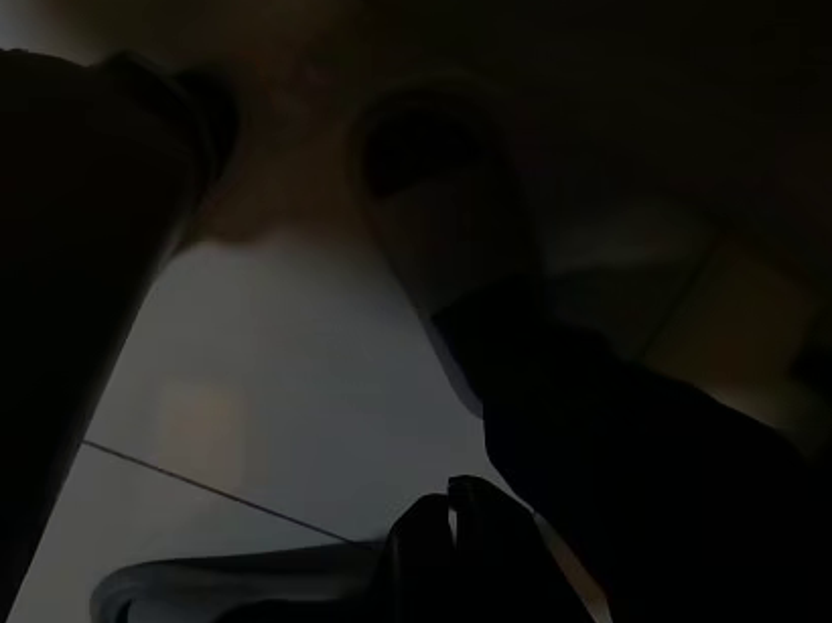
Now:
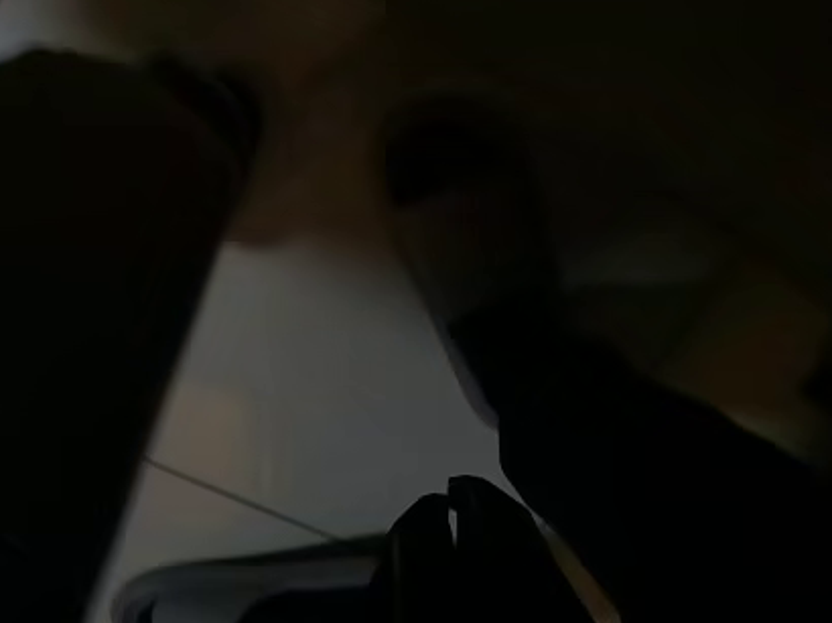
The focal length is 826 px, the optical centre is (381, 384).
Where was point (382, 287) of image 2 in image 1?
[364, 280]
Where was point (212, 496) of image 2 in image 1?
[201, 493]
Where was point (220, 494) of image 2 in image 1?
[209, 490]
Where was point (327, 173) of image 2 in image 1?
[305, 167]
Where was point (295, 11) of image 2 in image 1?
[267, 6]
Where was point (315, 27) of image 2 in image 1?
[288, 21]
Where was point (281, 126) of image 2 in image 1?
[257, 122]
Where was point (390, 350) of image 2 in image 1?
[374, 342]
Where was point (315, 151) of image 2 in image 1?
[292, 145]
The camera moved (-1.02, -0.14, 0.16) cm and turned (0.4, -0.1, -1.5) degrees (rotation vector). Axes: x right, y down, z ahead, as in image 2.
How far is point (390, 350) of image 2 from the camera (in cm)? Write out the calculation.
Same point in image 1: (374, 342)
Lens distortion: small
Without the rotation = (374, 342) rotated by (-0.4, 0.1, 1.5) degrees = (376, 348)
Shift in x = 376 - 390 = -14 px
Pixels from centre = 376 - 381 = -5 px
Depth = (focal length * move right - pixels from centre * move ahead) / shift = (826 * (-1.02) - (-5) * 0.16) / (-14) = (-842.52 - (-0.8)) / (-14) = -841.72 / (-14) = 60.1 cm
